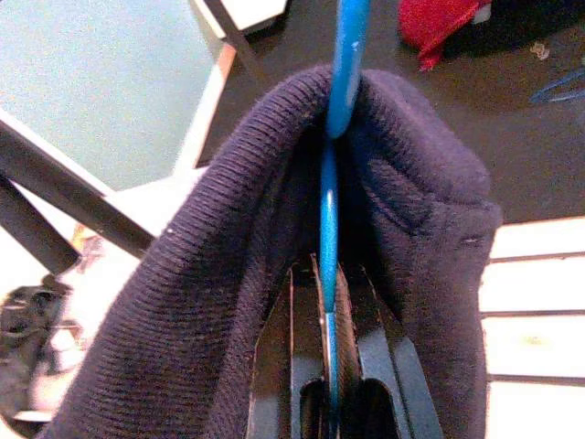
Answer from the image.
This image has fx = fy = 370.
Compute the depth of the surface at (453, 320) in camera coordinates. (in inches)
Approximately 3.7 inches.
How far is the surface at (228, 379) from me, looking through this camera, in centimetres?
Depth: 8.5 centimetres.
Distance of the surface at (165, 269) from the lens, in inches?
Looks like 2.9 inches.
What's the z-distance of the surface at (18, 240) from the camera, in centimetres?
Approximately 17.6 centimetres.
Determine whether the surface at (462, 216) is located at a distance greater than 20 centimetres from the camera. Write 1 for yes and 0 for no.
0
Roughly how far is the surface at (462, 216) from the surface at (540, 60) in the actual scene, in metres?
Straight line: 1.190 metres.
